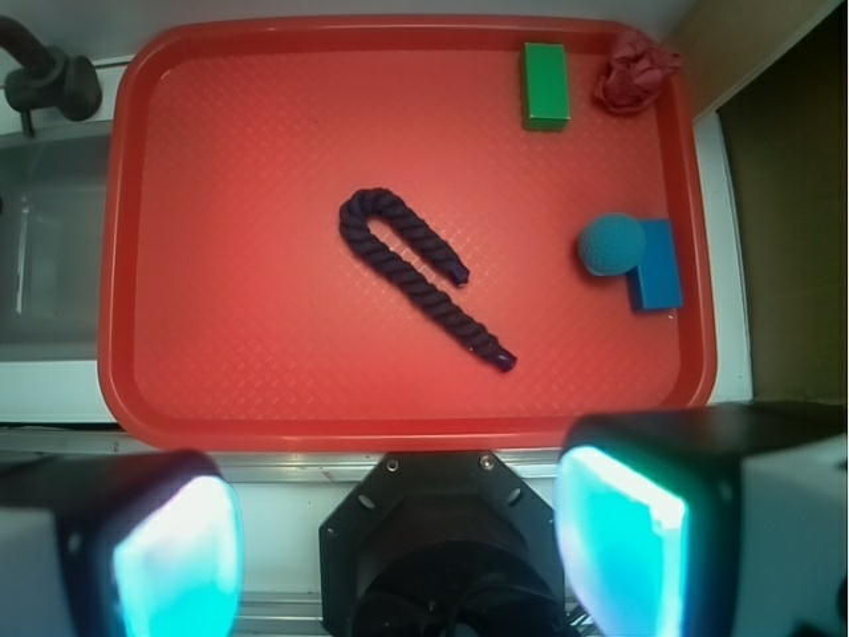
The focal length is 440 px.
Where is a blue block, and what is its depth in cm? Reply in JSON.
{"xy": [657, 266], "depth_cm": 28.9}
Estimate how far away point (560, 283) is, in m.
0.30
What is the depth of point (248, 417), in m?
0.29
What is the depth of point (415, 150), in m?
0.31
